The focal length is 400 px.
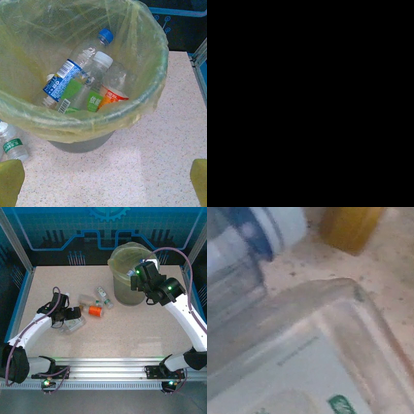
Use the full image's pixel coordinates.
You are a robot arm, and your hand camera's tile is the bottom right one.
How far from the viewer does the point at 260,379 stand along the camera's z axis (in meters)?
0.139

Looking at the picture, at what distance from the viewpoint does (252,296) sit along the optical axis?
0.154 meters

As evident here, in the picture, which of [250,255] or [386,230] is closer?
[250,255]

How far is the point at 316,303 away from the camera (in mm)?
149

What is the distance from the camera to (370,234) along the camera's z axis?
16.6 cm

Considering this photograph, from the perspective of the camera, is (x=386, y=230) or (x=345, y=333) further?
(x=386, y=230)

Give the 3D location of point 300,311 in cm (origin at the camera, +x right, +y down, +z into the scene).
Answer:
(-0.4, 0.0, 14.9)

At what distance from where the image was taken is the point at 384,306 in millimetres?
212

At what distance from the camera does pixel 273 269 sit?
19.5 centimetres

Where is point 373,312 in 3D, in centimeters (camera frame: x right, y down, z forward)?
(2.3, 0.1, 15.5)

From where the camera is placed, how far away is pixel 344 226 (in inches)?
6.56

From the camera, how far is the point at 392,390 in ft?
0.505

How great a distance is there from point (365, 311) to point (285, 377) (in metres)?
0.038

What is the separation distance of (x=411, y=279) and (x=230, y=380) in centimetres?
9.7

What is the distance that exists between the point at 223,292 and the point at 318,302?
0.035 metres

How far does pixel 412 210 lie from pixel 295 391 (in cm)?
9.0
